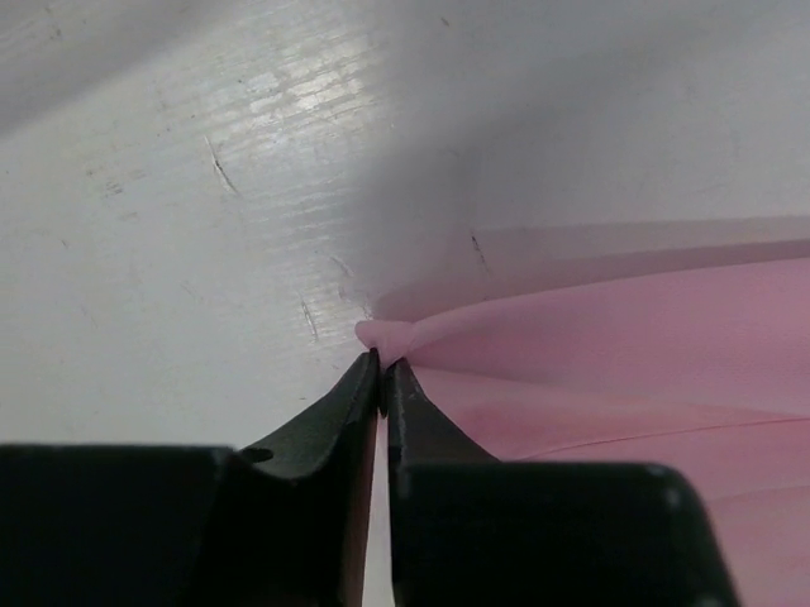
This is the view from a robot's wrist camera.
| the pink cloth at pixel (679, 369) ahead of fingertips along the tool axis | 0.013 m |
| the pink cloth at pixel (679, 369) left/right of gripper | right |
